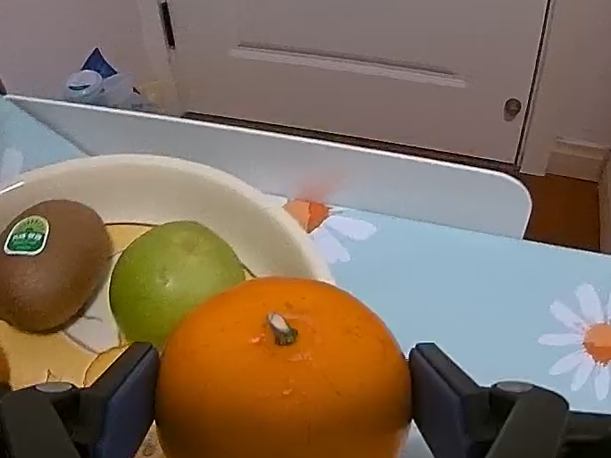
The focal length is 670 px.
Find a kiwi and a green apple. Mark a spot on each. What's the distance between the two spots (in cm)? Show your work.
Kiwi: pixel (48, 262), depth ≈ 25.4 cm
Green apple: pixel (172, 266), depth ≈ 23.5 cm
Difference in the image plane ≈ 5.4 cm
Depth difference = 25.4 − 23.5 = 1.9 cm
Total distance = √(difference in the image plane² + depth difference²) = √(5.4² + 1.9²) = 5.7 cm
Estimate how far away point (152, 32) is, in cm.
141.3
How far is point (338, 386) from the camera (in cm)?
11.8
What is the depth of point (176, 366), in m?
0.125
